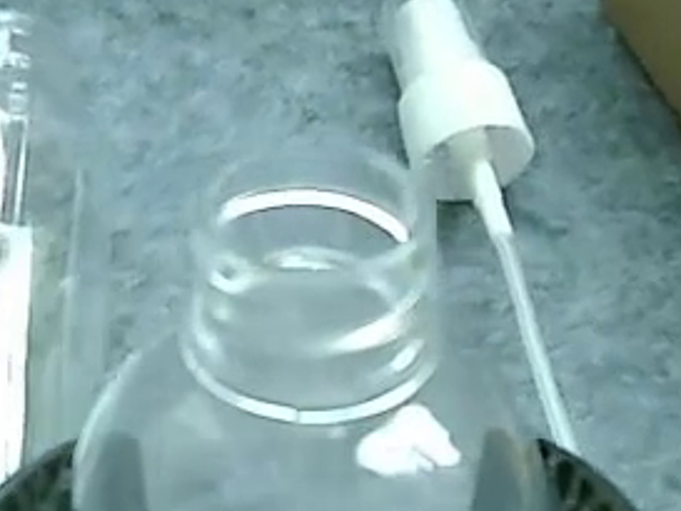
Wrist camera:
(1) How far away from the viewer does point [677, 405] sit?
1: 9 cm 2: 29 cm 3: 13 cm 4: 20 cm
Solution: 4
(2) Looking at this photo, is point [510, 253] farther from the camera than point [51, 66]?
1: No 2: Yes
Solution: 1
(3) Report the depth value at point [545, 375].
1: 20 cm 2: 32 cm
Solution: 1
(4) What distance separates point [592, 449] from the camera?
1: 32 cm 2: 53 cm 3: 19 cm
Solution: 3
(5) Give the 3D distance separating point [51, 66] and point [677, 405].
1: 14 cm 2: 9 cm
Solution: 1
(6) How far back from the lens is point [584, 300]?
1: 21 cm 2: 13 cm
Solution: 1
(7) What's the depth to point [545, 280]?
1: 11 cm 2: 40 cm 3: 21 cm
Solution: 3
